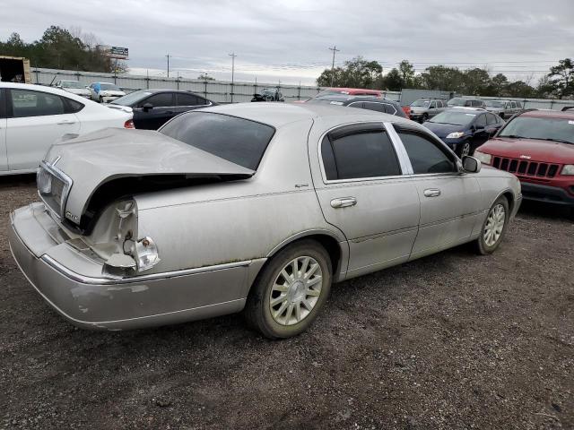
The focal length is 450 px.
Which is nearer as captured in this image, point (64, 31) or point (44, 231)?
point (44, 231)

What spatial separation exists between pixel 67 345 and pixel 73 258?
2.56 ft

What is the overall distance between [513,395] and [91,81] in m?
39.4

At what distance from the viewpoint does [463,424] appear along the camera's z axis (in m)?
2.52

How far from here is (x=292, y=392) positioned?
2.65 meters

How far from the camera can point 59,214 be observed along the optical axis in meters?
2.79

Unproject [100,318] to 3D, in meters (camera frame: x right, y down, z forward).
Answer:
(-0.98, 0.54, 2.36)

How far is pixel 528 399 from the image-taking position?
2.76 m

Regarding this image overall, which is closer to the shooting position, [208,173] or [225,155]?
[208,173]

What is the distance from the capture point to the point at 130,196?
247cm

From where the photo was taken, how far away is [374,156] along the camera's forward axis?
11.9 ft

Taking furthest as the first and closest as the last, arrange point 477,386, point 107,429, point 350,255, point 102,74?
point 102,74 → point 350,255 → point 477,386 → point 107,429

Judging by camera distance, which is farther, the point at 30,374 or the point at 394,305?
the point at 394,305

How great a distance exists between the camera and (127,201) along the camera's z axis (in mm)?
2488

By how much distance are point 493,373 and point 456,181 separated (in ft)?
6.39

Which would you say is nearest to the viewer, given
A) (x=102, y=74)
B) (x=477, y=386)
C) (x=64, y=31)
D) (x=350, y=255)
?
(x=477, y=386)

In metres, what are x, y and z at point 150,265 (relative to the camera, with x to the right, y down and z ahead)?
(-0.71, 0.26, 2.33)

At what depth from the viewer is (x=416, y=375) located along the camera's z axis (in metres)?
2.90

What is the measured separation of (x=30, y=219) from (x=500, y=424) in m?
3.23

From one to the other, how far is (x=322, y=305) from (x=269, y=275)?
67cm

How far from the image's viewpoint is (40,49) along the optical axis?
58.9 m

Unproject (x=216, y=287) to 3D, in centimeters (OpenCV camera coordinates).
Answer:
(-41, 42, 262)

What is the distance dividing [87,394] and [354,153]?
2.40 m
